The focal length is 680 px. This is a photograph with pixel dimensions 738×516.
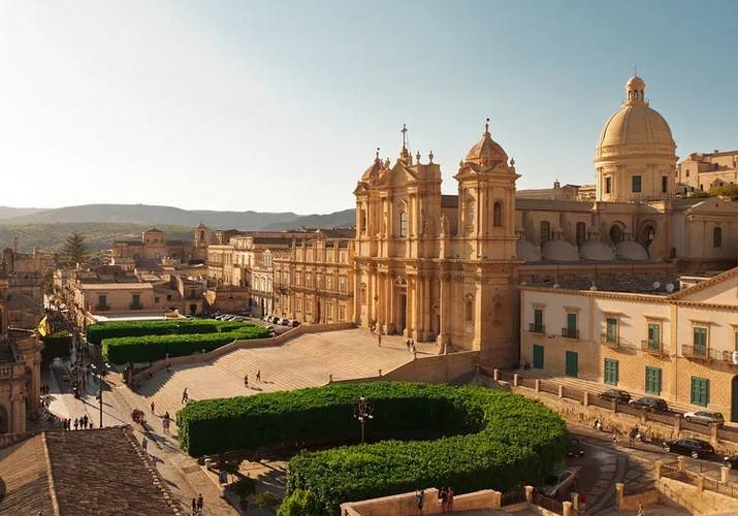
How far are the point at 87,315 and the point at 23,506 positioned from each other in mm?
57167

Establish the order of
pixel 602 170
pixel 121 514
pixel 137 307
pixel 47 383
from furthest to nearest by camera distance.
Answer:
pixel 137 307 > pixel 602 170 > pixel 47 383 > pixel 121 514

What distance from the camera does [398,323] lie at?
55.7 m

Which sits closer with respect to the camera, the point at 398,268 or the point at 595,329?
the point at 595,329

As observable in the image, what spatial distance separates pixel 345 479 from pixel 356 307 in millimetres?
37759

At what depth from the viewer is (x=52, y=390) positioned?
47.2 metres

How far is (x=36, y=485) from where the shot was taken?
61.8 feet

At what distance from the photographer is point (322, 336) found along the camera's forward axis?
182ft

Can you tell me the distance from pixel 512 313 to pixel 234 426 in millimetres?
22942

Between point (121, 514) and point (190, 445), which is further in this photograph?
point (190, 445)

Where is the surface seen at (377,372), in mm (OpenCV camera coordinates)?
(531, 7338, 43938)

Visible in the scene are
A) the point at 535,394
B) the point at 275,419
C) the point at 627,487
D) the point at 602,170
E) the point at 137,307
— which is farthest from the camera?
the point at 137,307

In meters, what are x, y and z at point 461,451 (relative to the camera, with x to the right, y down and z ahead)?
(3.56, 7.42, 26.17)

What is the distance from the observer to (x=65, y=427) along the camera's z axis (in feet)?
116

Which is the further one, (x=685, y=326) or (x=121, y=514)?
(x=685, y=326)

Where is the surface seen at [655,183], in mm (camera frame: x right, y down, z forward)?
(25434, -6633, 60531)

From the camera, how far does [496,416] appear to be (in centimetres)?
3078

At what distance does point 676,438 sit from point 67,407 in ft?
115

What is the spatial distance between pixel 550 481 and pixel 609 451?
6015 mm

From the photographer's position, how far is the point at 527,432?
2811 centimetres

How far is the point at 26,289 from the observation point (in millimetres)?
71750

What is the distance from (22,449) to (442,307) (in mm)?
31073

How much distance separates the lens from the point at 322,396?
34.0 meters
